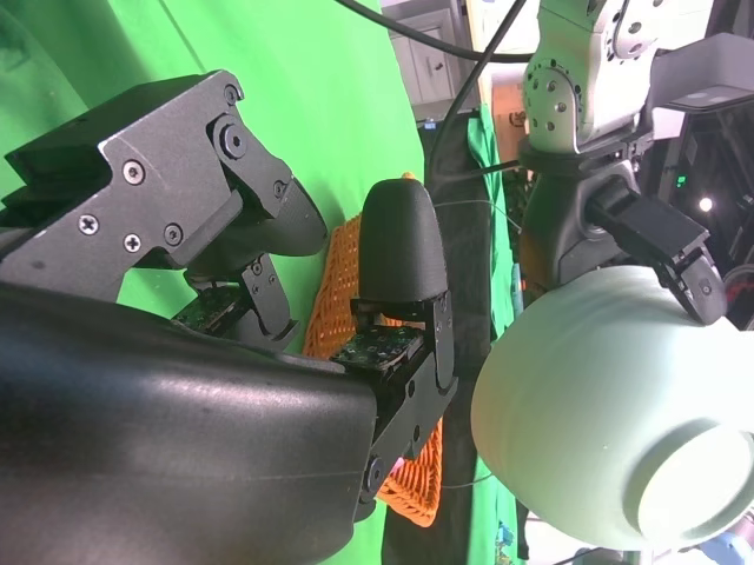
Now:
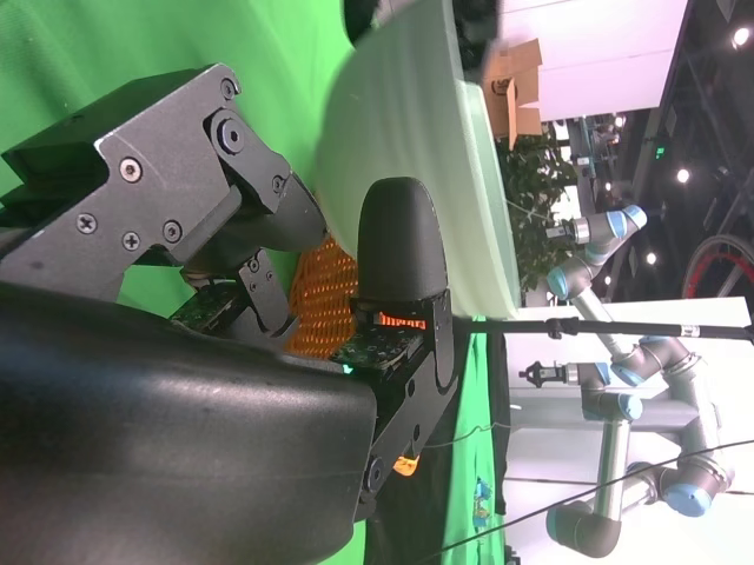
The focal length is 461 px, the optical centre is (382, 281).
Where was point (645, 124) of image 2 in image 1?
[665, 153]
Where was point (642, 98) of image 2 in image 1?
[661, 128]
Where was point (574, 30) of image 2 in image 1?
hidden
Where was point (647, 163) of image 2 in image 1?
[668, 191]
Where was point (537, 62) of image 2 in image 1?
hidden
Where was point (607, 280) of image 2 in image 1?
hidden
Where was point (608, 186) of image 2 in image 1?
hidden
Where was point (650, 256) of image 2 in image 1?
hidden
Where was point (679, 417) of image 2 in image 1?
hidden
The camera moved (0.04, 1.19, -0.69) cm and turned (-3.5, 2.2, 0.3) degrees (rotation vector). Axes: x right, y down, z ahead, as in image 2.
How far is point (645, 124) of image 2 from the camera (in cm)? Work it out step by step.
Match in image 1: (665, 153)
Lens distortion: small
With the camera's turn undone = (665, 153) rotated by (3.5, -2.2, -0.3) degrees = (645, 124)
Shift in x = 645 - 645 = 0 px, too small to triangulate
Estimated depth ≈ 483.0 cm
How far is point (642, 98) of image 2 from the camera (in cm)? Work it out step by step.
Match in image 1: (661, 128)
Lens distortion: small
With the camera's turn undone = (661, 128) rotated by (3.5, -2.2, -0.3) degrees = (642, 98)
Shift in x = 642 - 642 = 0 px, too small to triangulate
Estimated depth ≈ 242.1 cm
